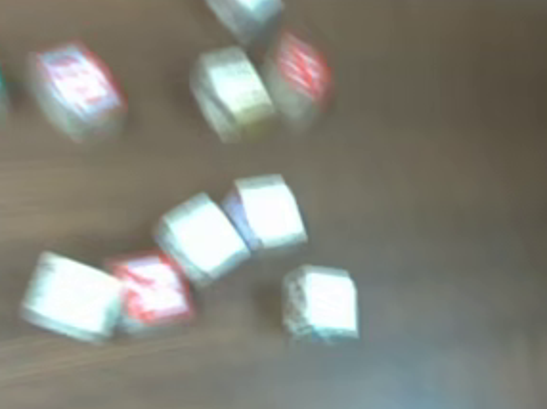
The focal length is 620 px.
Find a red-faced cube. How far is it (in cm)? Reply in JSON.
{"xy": [159, 306], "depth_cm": 31.4}
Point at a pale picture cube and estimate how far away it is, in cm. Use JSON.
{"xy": [73, 297], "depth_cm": 29.8}
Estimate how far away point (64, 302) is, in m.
0.295
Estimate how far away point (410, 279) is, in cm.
40.9
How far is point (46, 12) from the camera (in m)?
0.376
